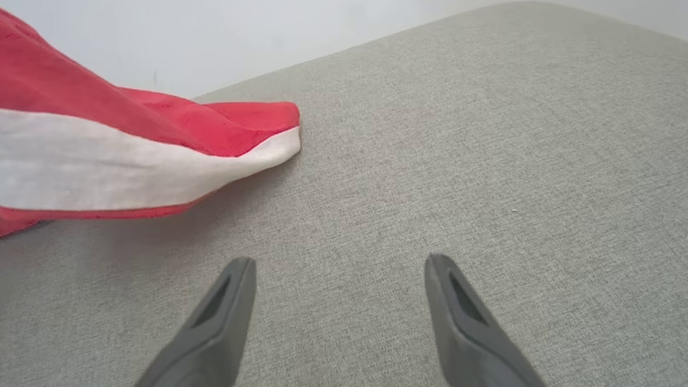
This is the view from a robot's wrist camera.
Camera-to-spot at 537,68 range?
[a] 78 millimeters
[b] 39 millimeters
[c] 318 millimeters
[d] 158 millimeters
[c]
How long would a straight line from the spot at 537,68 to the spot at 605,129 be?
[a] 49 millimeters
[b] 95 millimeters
[b]
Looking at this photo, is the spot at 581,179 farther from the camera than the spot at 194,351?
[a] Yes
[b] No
[a]
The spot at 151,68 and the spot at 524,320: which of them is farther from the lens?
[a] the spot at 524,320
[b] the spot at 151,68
[b]
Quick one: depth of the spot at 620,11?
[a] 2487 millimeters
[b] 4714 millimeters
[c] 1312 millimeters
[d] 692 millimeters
[d]
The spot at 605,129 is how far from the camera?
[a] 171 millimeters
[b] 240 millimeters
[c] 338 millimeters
[b]
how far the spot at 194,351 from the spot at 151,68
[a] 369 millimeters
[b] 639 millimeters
[b]
